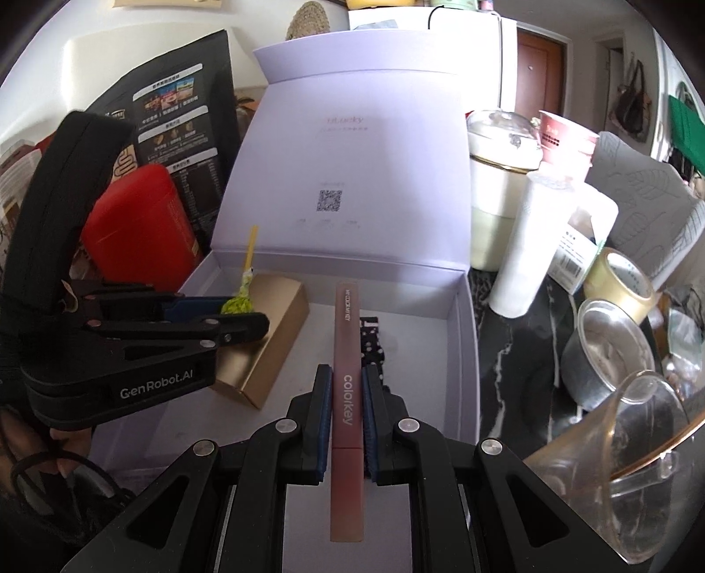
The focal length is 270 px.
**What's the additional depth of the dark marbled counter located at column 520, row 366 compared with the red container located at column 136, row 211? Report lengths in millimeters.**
38

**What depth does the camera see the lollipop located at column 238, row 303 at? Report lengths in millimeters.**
165

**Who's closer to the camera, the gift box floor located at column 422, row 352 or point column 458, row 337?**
point column 458, row 337

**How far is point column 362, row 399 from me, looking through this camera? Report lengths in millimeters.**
106

